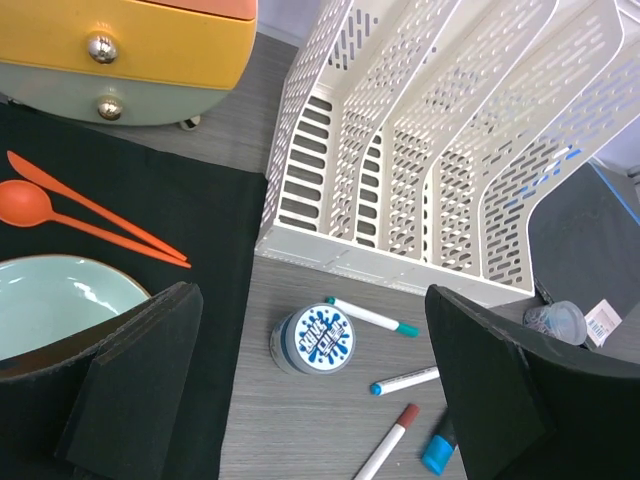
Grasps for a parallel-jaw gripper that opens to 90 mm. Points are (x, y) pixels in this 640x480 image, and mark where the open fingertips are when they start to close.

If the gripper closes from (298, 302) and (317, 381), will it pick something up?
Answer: Yes

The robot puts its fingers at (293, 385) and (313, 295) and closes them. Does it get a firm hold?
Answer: Yes

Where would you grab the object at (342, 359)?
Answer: [[303, 297], [320, 384]]

